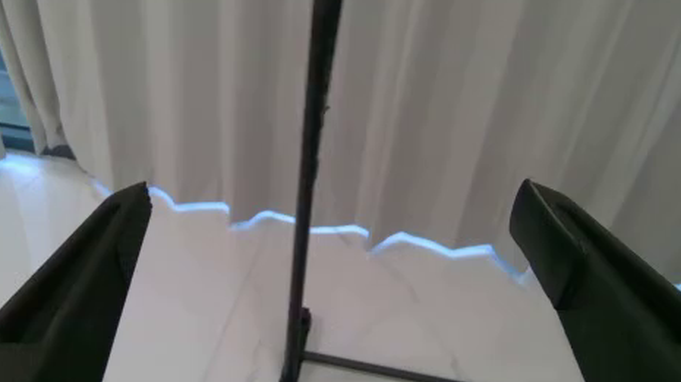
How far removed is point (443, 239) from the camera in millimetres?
1425

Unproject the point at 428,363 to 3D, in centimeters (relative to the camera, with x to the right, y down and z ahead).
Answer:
(19.3, 38.7, 106.2)

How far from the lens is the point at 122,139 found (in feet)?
4.506

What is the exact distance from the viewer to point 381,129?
1.267m

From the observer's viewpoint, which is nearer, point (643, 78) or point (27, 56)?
point (643, 78)

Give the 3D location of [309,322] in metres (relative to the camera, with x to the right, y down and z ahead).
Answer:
(-0.073, 0.310, 1.093)

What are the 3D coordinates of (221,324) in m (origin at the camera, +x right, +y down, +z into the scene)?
(-0.276, 0.311, 1.068)

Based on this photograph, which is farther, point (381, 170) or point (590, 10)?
point (381, 170)

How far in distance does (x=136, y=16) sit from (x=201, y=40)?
0.193 meters

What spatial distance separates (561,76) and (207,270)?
3.252 feet

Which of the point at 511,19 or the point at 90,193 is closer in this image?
the point at 511,19

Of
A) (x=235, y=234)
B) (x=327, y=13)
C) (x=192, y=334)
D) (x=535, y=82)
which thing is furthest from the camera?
(x=235, y=234)

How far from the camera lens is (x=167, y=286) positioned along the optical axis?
114.0cm

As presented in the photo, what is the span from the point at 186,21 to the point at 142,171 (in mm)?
500

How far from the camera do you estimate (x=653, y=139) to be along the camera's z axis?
119.7 centimetres

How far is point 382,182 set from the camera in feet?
4.310

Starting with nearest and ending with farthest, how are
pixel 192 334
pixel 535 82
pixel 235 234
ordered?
pixel 192 334, pixel 535 82, pixel 235 234

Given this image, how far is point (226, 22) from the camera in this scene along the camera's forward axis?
1.169 m

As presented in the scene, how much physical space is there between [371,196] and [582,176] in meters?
0.539

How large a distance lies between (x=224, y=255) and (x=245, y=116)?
0.384 meters

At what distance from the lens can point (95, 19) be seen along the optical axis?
1.194 m

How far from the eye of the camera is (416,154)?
1.318m

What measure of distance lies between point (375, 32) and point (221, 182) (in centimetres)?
61.0
